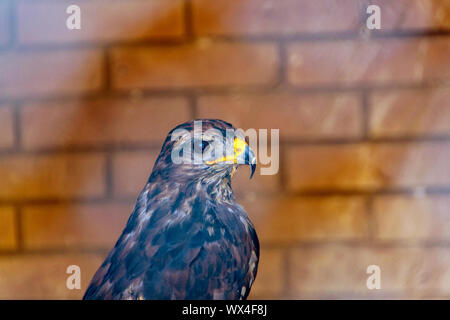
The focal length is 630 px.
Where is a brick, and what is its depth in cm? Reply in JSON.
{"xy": [102, 122], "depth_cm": 76.3}
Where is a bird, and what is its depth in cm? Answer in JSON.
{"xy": [185, 225], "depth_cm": 70.0}
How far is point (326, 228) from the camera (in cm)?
77.2
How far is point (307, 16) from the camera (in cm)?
76.4
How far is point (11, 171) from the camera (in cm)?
77.3
